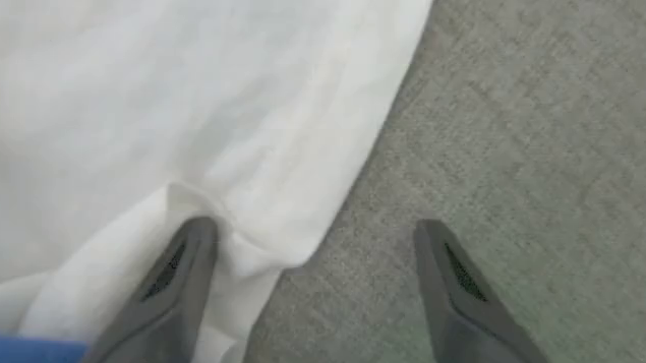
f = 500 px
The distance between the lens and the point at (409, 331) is 103 millimetres.
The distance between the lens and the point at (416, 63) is 107 millimetres.
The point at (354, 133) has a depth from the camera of 102 millimetres.
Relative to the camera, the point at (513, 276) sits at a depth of 108 millimetres.
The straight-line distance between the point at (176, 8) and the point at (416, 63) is 51 millimetres.
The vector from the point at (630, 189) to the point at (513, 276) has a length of 35 millimetres.
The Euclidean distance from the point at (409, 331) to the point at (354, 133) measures 42 millimetres.
